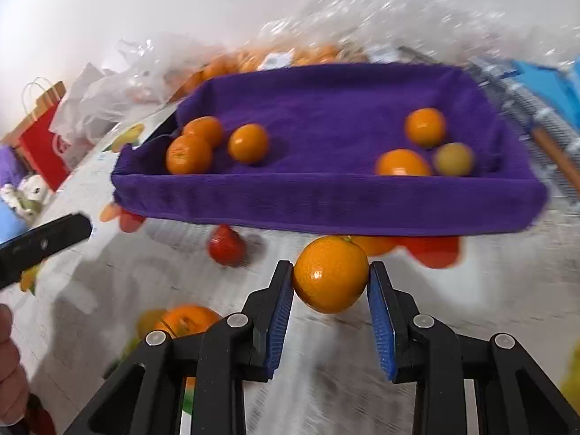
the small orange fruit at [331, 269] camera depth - 10.5 cm.
